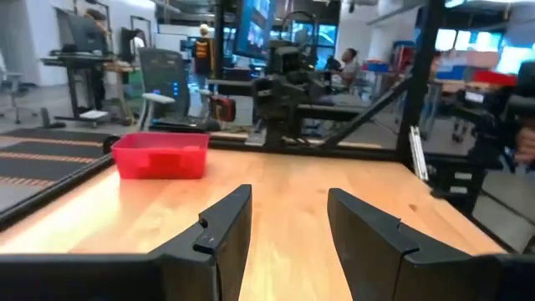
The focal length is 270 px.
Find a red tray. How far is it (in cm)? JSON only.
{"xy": [160, 156], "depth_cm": 58.0}
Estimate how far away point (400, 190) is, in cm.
63.4
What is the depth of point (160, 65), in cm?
208.6
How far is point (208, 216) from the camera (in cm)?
8.0
